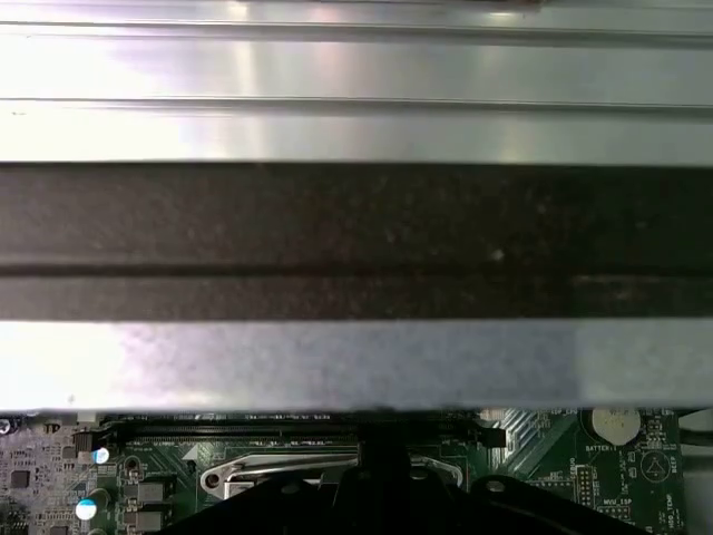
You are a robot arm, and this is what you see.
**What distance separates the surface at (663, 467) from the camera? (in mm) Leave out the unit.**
178

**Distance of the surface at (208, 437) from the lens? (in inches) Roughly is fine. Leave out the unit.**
7

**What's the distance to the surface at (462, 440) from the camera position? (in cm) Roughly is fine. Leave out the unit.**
17

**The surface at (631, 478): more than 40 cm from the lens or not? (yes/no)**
no

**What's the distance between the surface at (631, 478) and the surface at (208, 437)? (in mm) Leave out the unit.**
172

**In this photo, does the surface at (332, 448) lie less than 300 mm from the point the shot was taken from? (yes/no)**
yes

